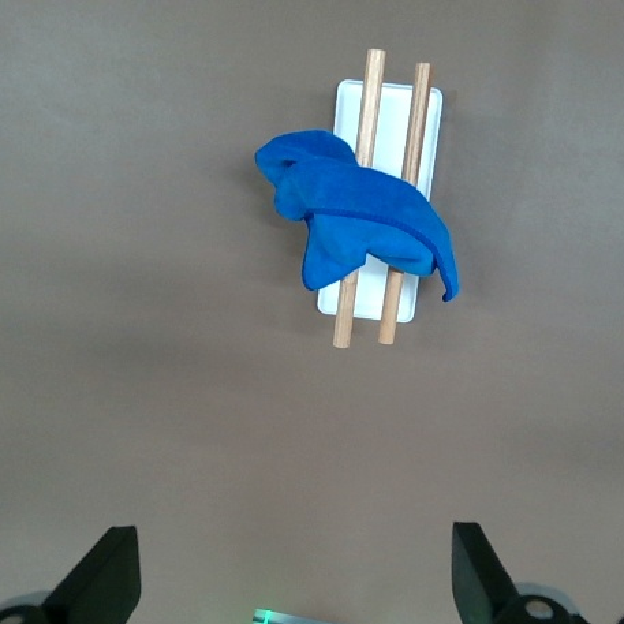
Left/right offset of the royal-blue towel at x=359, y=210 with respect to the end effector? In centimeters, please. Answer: 3 centimeters right.
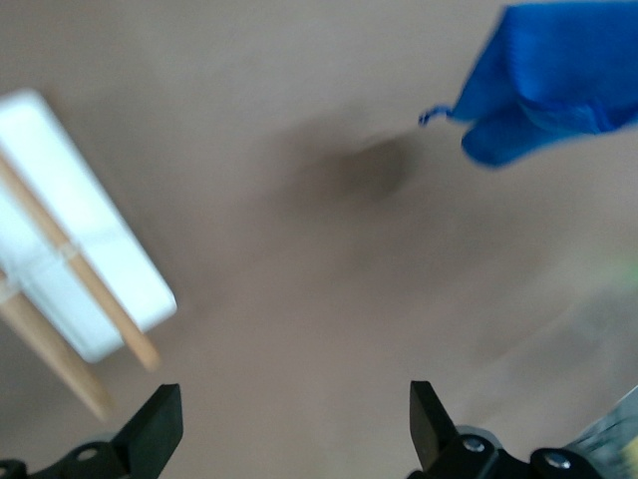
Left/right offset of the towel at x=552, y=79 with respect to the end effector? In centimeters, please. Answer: 18 centimeters right.
